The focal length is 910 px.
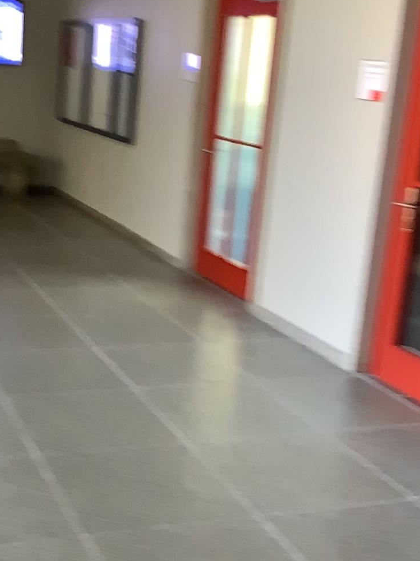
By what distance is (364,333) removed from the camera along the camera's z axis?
16.5 feet

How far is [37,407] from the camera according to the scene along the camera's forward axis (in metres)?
4.20

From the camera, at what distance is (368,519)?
3.51 metres

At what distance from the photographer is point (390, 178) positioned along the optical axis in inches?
192

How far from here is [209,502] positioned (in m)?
3.50

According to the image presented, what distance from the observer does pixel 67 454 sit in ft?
12.3

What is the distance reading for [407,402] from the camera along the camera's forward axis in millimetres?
4754
